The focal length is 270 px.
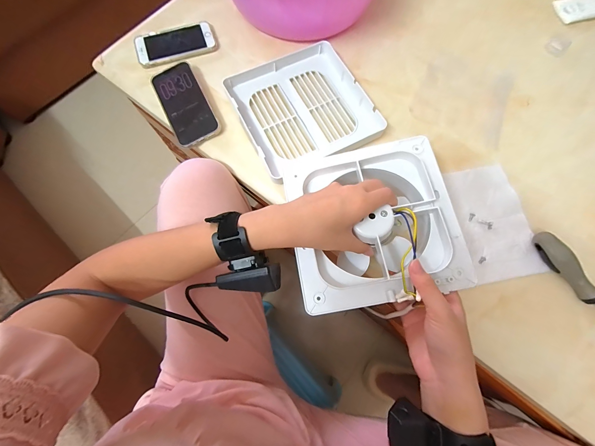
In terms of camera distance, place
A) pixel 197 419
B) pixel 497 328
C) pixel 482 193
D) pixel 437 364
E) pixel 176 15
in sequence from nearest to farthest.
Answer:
pixel 437 364, pixel 197 419, pixel 497 328, pixel 482 193, pixel 176 15

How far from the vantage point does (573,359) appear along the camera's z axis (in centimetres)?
34.8

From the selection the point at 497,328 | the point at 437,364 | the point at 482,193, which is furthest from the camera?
the point at 482,193

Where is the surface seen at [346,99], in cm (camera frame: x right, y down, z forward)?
(8.4, -21.0, 45.0)

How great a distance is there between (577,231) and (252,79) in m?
0.56

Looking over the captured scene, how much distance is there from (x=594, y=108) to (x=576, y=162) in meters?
0.12

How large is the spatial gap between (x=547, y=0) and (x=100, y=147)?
140.9 cm

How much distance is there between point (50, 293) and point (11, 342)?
0.07 m

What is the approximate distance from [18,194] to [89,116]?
39.4 centimetres

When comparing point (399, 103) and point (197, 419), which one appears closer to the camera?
point (197, 419)

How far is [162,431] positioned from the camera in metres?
0.26

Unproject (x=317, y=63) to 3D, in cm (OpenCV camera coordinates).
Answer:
(3.5, -28.1, 46.8)

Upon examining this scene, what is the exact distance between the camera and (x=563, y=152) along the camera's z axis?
44.3cm

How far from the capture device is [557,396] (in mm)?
340

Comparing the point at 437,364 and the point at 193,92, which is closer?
the point at 437,364

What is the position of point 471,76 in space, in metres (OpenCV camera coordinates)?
(0.307, -0.260, 0.470)

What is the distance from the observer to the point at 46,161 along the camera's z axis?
95.4 cm

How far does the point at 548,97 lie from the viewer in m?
0.46

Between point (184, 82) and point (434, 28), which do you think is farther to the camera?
point (434, 28)

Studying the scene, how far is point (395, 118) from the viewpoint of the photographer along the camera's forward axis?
0.45m

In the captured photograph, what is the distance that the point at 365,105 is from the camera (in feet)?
1.44

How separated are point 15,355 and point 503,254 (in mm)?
531

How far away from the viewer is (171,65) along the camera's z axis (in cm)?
46.9
